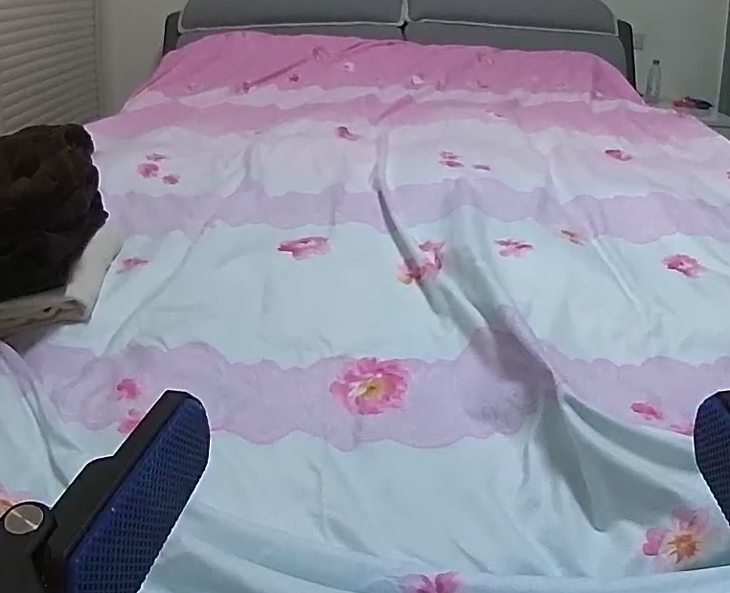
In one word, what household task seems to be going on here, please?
Bedmaking
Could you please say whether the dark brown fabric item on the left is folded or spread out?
It appears to be folded up in a pile.
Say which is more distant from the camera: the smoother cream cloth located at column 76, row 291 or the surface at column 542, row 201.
The surface at column 542, row 201
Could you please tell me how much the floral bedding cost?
Sorry, I can't tell its price.
